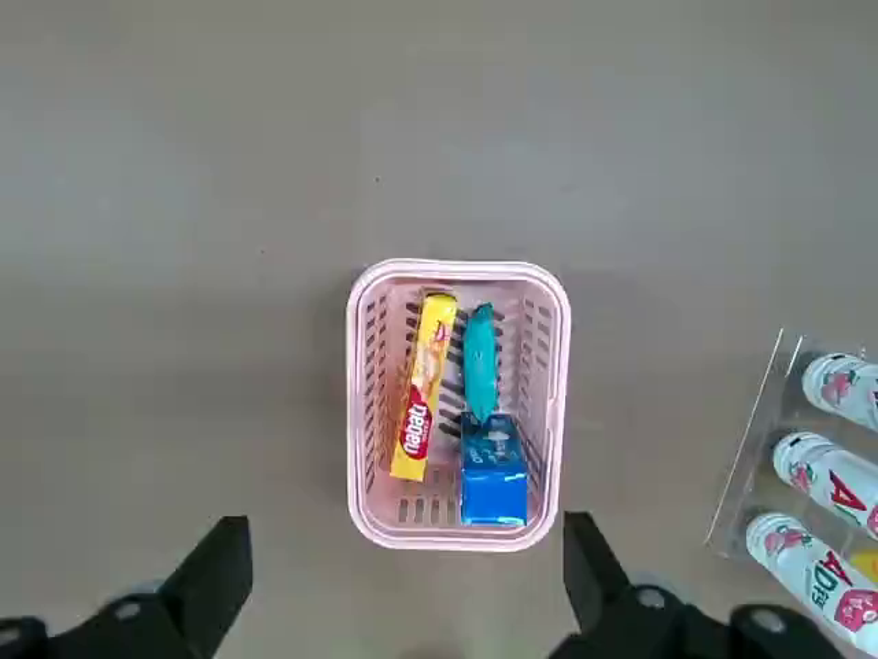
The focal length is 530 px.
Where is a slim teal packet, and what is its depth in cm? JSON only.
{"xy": [479, 357], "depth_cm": 58.9}
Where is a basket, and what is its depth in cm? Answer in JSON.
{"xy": [453, 268], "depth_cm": 46.4}
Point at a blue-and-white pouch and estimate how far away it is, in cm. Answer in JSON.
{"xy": [493, 474], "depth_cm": 47.9}
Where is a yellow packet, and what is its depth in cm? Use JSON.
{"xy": [423, 386], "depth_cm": 54.2}
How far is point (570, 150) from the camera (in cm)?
59.3
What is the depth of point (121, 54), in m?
0.577
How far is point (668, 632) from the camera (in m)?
0.086
